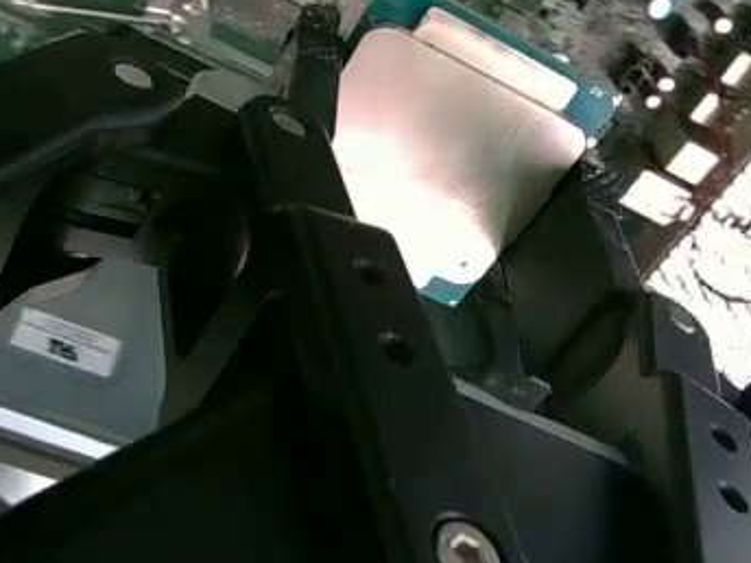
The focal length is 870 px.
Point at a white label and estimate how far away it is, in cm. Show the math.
Position in the image: (44, 334)
Opposite edges: (17, 325), (116, 360)
Apparent size = sqrt((116 - 17)^2 + (360 - 325)^2) = 105 px
Physical size ≈ 3.0 cm
Depth = focal length * physical size / apparent size = 870 * 3.0 / 105 = 24.9 cm
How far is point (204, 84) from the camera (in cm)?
11.9
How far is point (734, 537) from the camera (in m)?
0.078
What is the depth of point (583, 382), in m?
0.122
